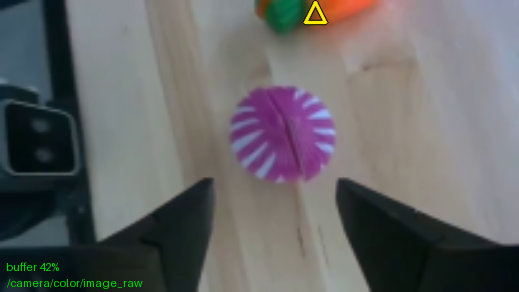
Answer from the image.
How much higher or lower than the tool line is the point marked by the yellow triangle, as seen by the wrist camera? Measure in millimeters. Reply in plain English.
Target offset 75 mm up.

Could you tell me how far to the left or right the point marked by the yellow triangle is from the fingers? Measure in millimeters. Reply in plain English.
It's 22 mm right.

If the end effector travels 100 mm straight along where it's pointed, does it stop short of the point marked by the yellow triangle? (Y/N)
N

